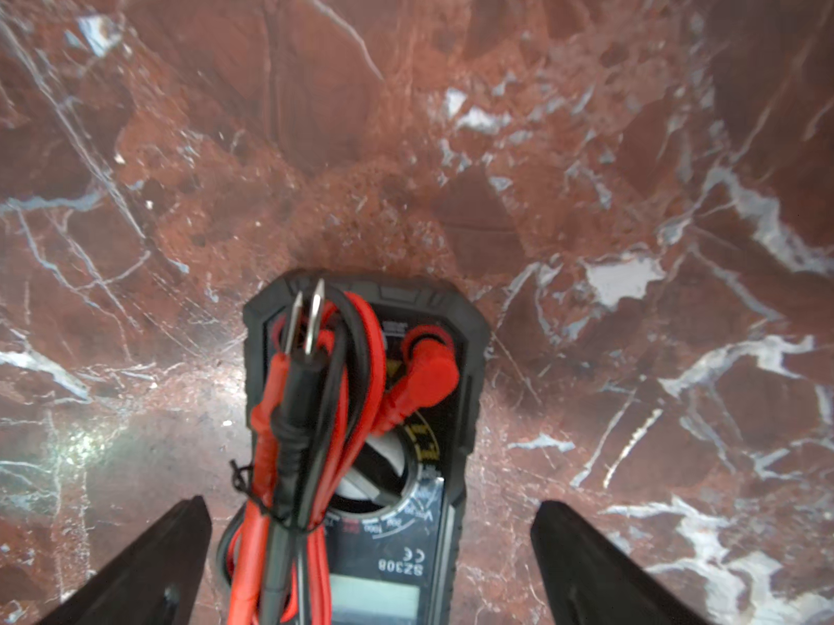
[request] From the jaws, how far left or right is the black multimeter at (395, 511)?
[reply] 0.7 cm right
